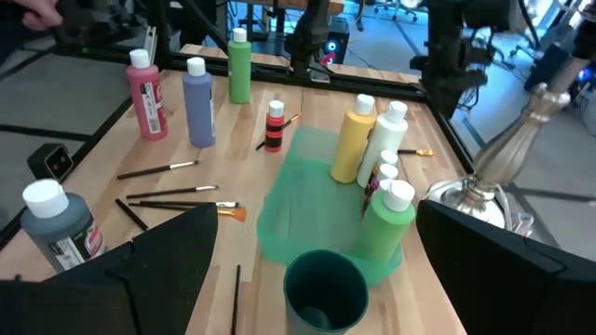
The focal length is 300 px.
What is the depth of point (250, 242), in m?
0.437
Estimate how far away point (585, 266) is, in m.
0.061
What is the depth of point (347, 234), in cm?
46.9
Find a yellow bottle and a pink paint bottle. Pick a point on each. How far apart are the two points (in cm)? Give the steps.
Yellow bottle: pixel (358, 119), depth ≈ 46.1 cm
Pink paint bottle: pixel (142, 70), depth ≈ 49.4 cm
Offset across the image ≈ 36.1 cm
Depth offset = 49.4 − 46.1 = 3.3 cm
Straight-line distance = √(offset across the image² + depth offset²) = √(36.1² + 3.3²) = 36.3 cm
